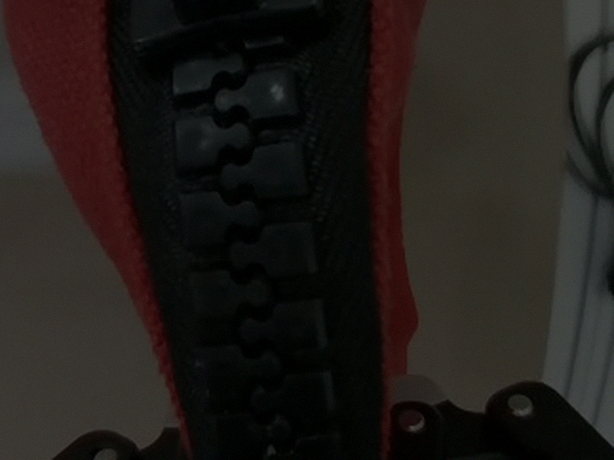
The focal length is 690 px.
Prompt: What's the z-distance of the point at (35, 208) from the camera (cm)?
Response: ~28 cm.

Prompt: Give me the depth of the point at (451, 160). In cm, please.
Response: ~28 cm.

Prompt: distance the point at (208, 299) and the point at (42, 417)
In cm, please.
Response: ~29 cm.

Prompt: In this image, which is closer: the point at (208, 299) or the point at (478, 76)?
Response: The point at (208, 299).

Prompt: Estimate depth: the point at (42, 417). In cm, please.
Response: ~32 cm.

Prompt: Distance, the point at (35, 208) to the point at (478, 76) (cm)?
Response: ~20 cm.

